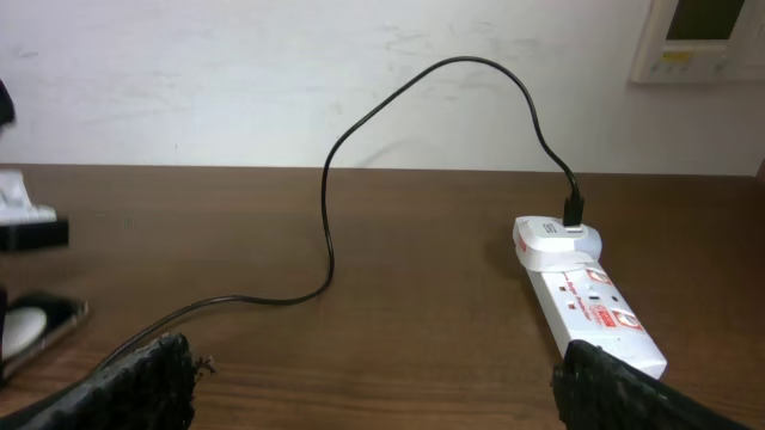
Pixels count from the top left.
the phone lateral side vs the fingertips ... Left
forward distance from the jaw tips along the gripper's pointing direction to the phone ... 186 mm
